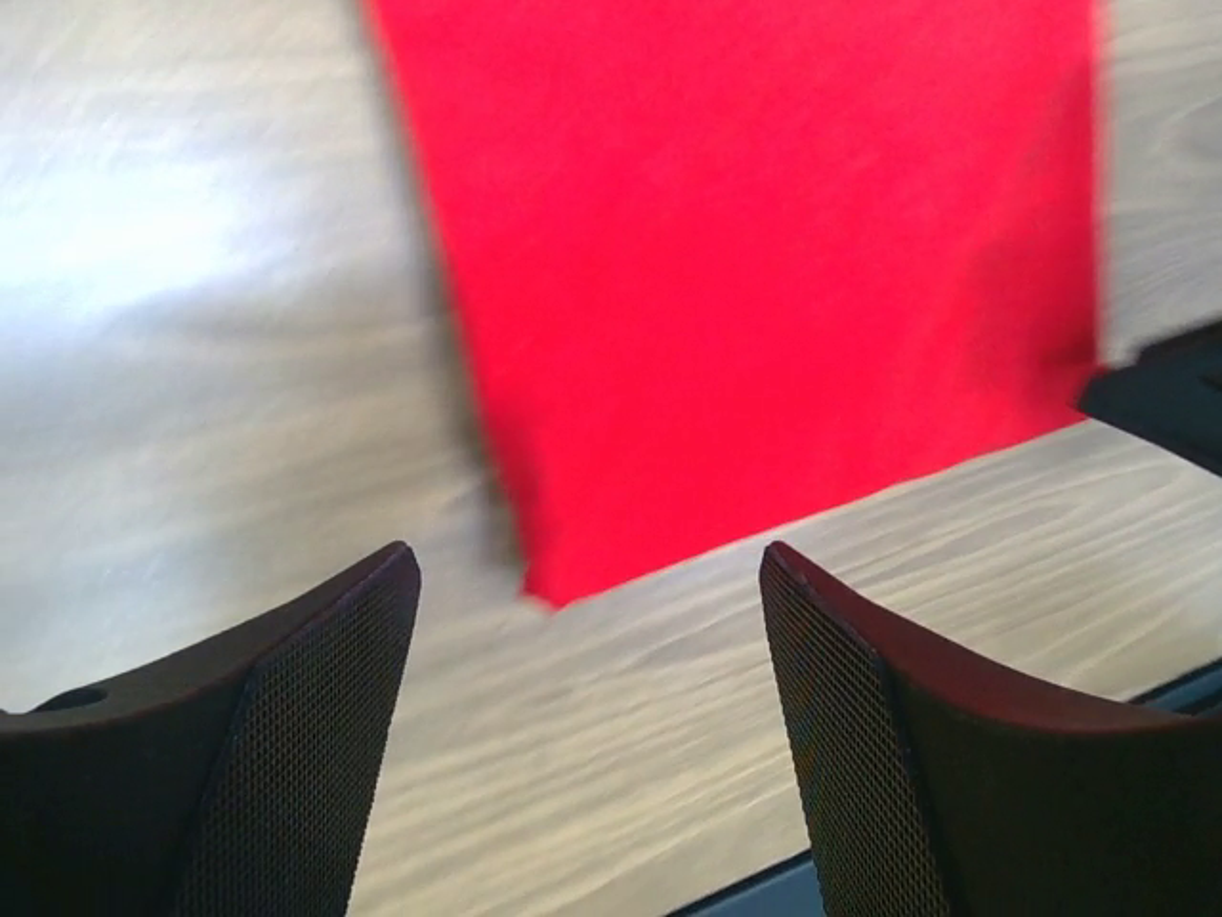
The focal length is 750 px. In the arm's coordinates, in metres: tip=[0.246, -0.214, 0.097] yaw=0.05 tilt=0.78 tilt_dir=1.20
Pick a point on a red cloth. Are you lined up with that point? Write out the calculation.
Red cloth: at (770, 247)
Where the gripper would land if lowered straight down: (495, 487)
Error right in the image ~ 0.090 m
Error up in the image ~ 0.072 m
Image right, in the arm's axes = (cos(yaw), sin(yaw)) = (cos(0.05), sin(0.05)) = (0.999, 0.050)
Image up, in the arm's axes = (-sin(yaw), cos(yaw)) = (-0.050, 0.999)
Move = error right * image right + error up * image up = 0.090 * (0.999, 0.050) + 0.072 * (-0.050, 0.999) = (0.086, 0.076) m
Goal = tip + move = (0.246, -0.214) + (0.086, 0.076) = (0.332, -0.138) m
Distance to move = sqrt(0.086**2 + 0.076**2) = 0.115 m
Lined up (within 0.02 m)? 0.115 >= 0.02, so no
